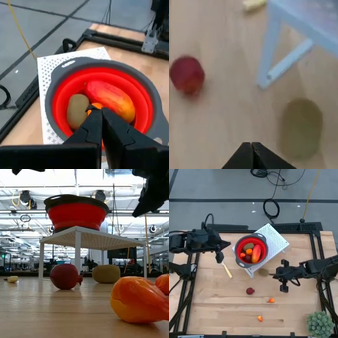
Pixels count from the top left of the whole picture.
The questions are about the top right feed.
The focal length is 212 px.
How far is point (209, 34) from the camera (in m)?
0.335
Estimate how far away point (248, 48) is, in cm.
32.3
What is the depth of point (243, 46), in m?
0.325
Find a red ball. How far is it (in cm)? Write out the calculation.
Location: (187, 73)
Opposite edges: (170, 68), (203, 82)
Size in the image = √((203 − 170)² + (82 − 68)²) = 36 px
True size ≈ 4.4 cm
Distance = focal length × true size ÷ size in the image = 212 × 4.4 ÷ 36 = 25.9 cm
